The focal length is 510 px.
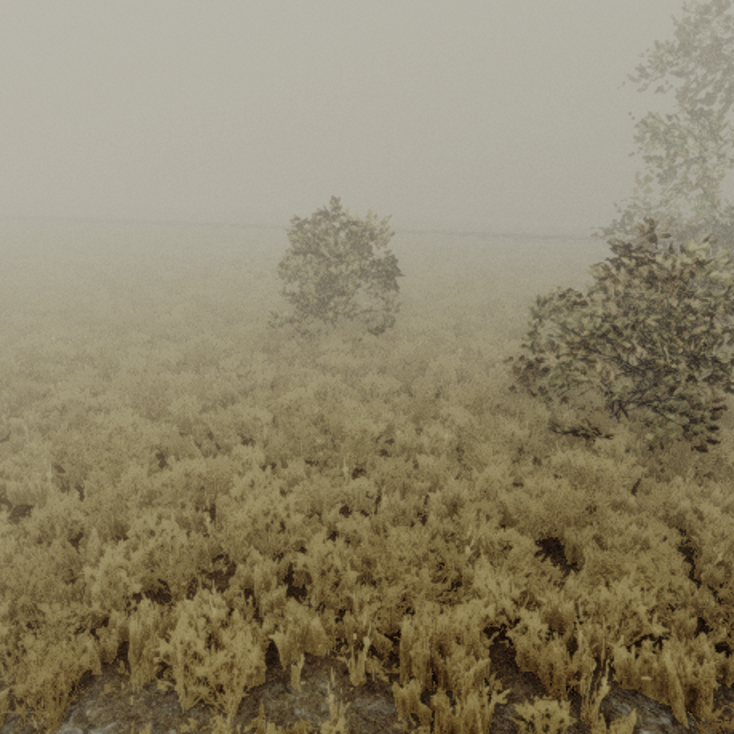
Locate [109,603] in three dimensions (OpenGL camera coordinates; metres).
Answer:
(-2.32, -2.13, -4.36)

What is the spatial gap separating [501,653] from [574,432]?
4144mm

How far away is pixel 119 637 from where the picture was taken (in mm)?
4128

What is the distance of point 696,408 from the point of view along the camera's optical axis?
23.7 ft

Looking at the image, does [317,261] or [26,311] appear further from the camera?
[26,311]

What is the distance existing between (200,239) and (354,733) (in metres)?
28.9

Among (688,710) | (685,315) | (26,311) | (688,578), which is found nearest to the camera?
(688,710)

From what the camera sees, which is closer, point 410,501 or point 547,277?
point 410,501

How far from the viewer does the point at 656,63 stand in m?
12.6

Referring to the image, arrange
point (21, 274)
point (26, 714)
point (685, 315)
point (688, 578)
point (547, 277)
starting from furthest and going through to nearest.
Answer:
1. point (547, 277)
2. point (21, 274)
3. point (685, 315)
4. point (688, 578)
5. point (26, 714)

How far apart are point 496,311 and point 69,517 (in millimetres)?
12113

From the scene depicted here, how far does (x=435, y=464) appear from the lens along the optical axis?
668 centimetres

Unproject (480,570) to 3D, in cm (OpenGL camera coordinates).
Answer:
(109, -199, -505)

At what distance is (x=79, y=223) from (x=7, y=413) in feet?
107

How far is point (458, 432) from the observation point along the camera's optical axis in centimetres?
822

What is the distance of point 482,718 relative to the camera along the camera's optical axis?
349cm

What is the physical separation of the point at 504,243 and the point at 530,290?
54.6 feet

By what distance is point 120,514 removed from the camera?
17.8ft

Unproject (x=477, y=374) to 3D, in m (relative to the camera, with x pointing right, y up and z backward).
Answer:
(2.11, -0.17, -10.21)

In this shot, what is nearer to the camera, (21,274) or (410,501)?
(410,501)

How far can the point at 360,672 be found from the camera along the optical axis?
3996 millimetres
